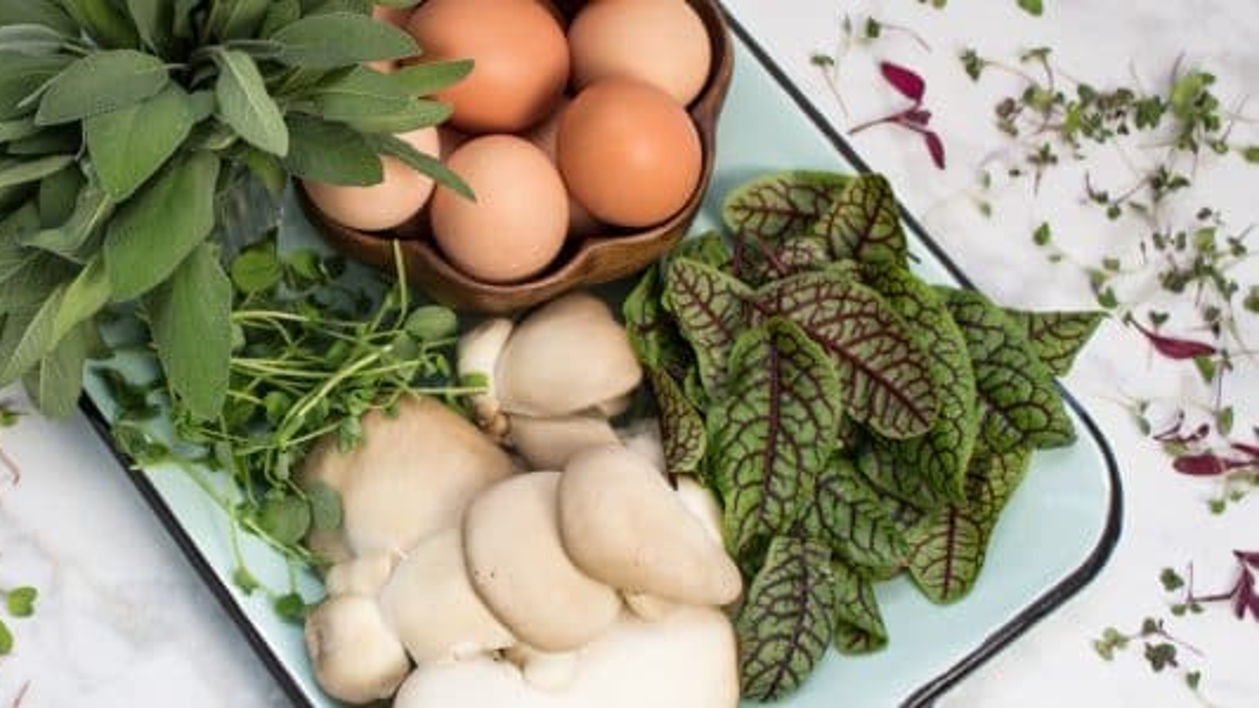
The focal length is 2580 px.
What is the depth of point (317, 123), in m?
0.818
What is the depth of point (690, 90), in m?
0.892
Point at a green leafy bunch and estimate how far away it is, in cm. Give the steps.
Position in the image: (842, 409)
Edge pixels: (790, 173), (884, 640)
Size in pixels = √((884 - 790)² + (640 - 173)²) = 476 px
True size ≈ 16.2 cm
Distance = focal length · true size / size in pixels = 2580 · 16.2 / 476 = 87.8 cm
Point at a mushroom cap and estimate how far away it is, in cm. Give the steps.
Position in the image: (407, 475)
Edge pixels: (303, 484), (497, 444)
Size in pixels = √((497 - 303)² + (484 - 444)²) = 198 px
True size ≈ 6.8 cm
Distance = focal length · true size / size in pixels = 2580 · 6.8 / 198 = 88.6 cm
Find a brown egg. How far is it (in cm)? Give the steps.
Position in the image: (629, 152)
Edge pixels: (582, 93), (676, 211)
Size in pixels = √((676 - 582)² + (211 - 93)²) = 151 px
True size ≈ 5.0 cm
Distance = focal length · true size / size in pixels = 2580 · 5.0 / 151 = 85.4 cm
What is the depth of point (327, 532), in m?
0.897
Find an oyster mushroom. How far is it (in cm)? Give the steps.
Position in the image: (532, 567)
Edge pixels: (490, 489), (577, 647)
Size in pixels = √((577 - 490)² + (647 - 489)²) = 180 px
True size ≈ 5.9 cm
Distance = focal length · true size / size in pixels = 2580 · 5.9 / 180 = 84.6 cm
